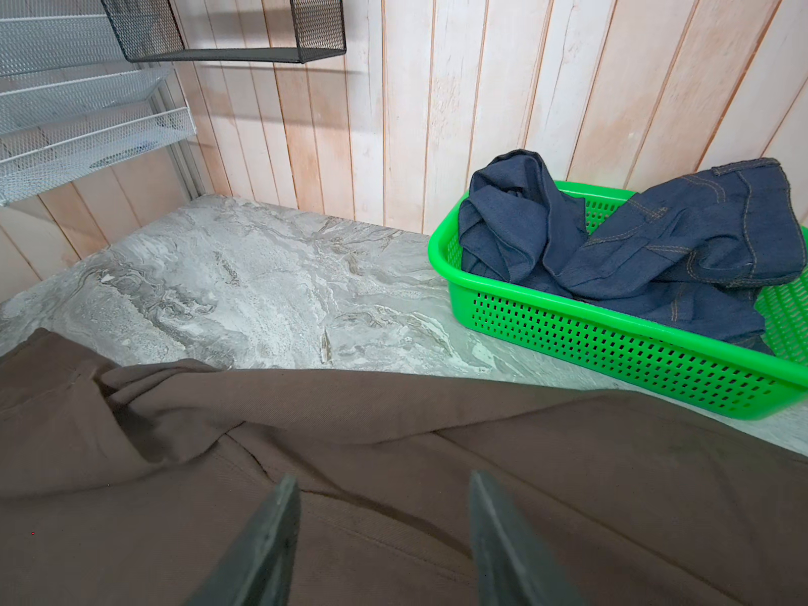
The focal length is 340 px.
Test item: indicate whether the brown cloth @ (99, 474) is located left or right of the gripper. left
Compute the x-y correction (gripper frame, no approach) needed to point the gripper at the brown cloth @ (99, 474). left 0.25 m, then down 0.19 m
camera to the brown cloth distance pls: 0.31 m
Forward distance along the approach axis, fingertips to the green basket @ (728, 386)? 0.16 m
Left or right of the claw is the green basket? right
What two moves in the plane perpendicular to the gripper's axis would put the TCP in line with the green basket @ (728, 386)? right 0.30 m, then down 0.10 m
